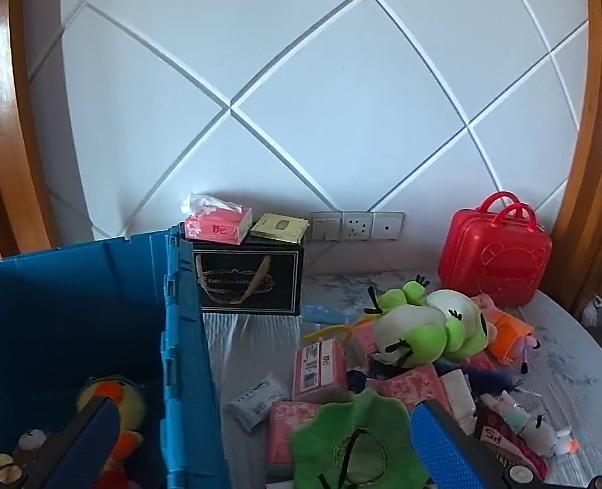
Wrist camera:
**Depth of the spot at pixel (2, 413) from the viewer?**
Roughly 369mm

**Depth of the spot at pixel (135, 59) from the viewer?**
Roughly 599mm

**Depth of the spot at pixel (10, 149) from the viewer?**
Roughly 512mm

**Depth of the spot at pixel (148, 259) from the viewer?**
Roughly 486mm

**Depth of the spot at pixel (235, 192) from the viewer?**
Roughly 791mm

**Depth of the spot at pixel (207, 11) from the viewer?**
Roughly 584mm

